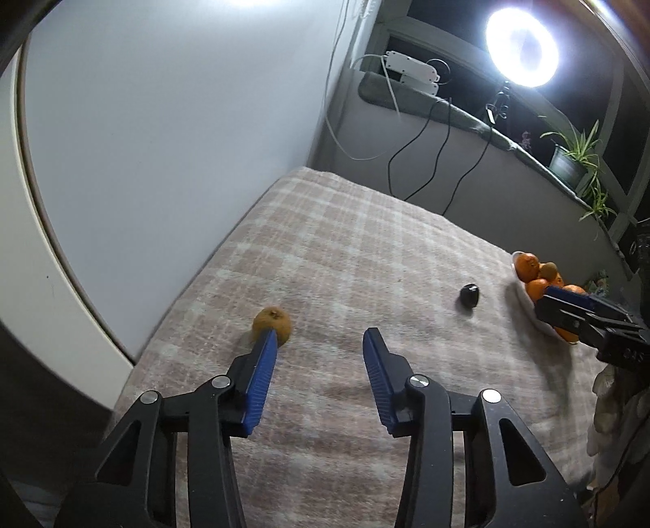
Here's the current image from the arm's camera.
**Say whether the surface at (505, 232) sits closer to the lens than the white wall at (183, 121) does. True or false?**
False.

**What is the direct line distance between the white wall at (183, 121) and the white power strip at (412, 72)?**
About 58.6cm.

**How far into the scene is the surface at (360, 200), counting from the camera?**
About 33.3cm.

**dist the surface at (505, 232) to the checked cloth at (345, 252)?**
About 65.9cm.

